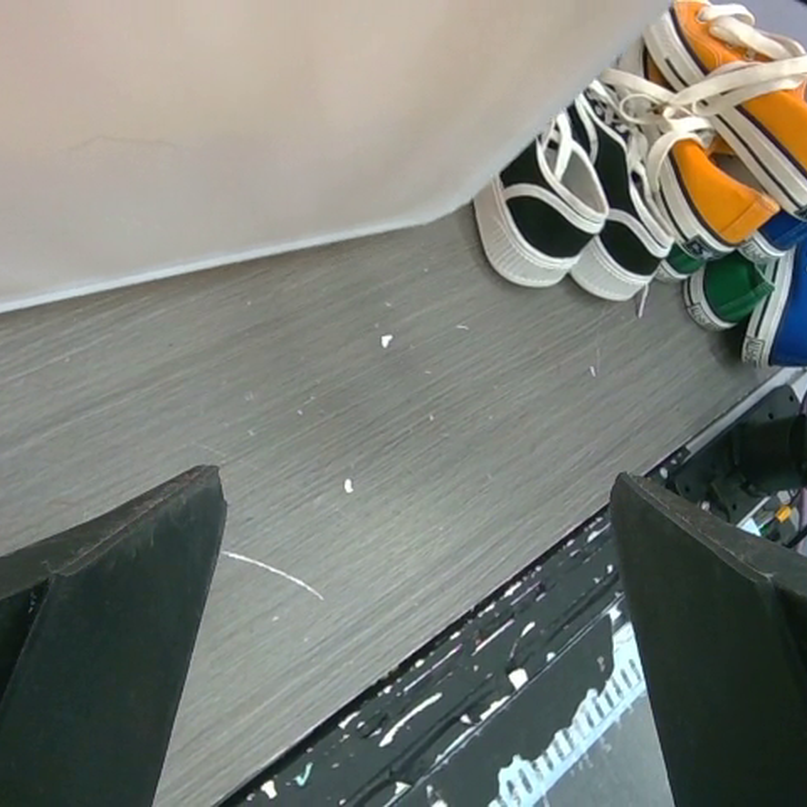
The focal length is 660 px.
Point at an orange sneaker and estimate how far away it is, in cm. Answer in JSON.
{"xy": [748, 76], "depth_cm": 47.6}
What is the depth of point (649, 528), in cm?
12.6
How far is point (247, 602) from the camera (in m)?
0.387
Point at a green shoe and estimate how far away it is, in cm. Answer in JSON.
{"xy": [722, 295], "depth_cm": 58.8}
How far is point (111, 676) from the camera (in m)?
0.093
